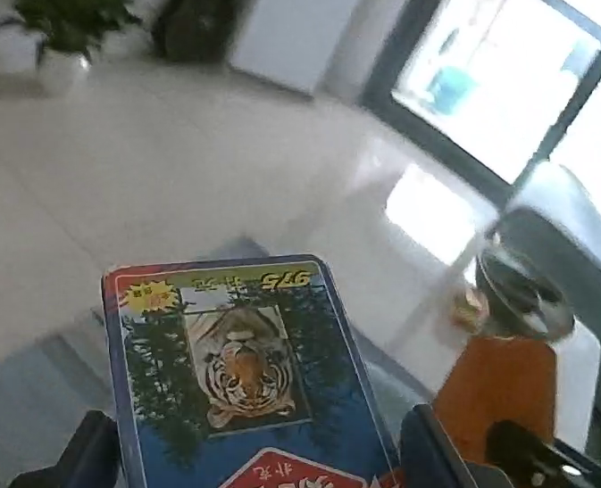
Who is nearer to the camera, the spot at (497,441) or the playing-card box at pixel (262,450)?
The playing-card box at pixel (262,450)

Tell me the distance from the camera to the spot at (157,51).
2149mm

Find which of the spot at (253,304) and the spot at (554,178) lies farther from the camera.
The spot at (554,178)

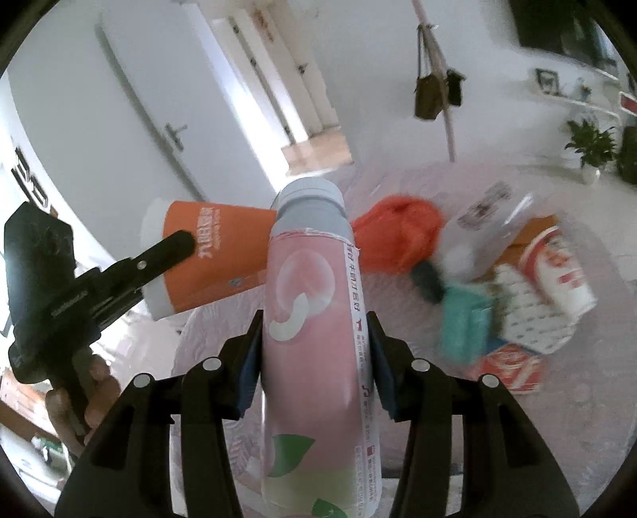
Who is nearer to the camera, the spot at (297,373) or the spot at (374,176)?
The spot at (297,373)

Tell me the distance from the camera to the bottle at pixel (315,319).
94mm

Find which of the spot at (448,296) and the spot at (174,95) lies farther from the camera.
The spot at (174,95)

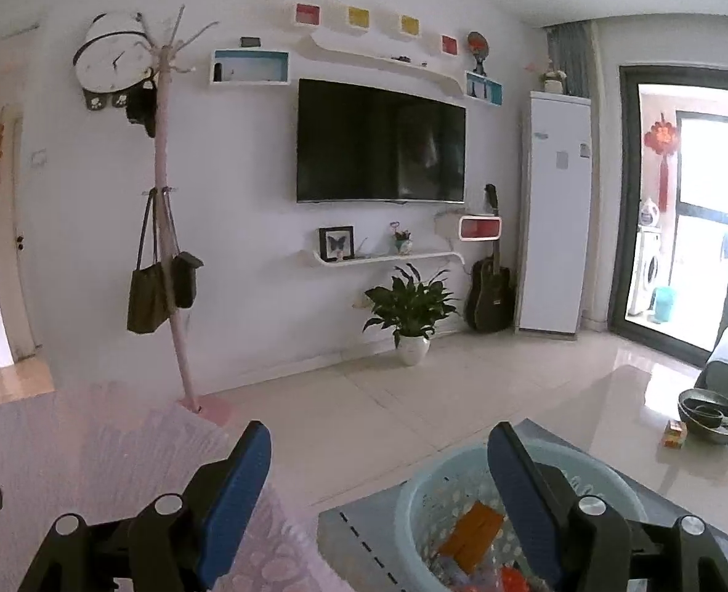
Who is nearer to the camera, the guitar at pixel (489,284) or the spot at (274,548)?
The spot at (274,548)

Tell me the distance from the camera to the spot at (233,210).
1580mm

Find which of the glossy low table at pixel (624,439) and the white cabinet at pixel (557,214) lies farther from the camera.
The white cabinet

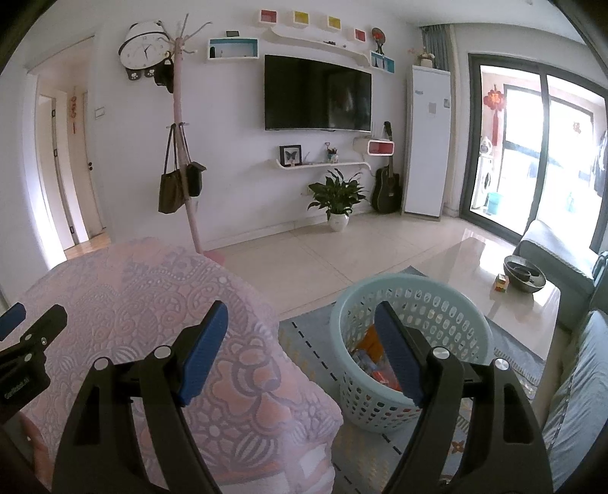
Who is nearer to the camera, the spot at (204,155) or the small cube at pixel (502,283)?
The small cube at pixel (502,283)

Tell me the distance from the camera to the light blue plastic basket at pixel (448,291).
345mm

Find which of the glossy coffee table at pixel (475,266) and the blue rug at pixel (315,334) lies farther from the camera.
The glossy coffee table

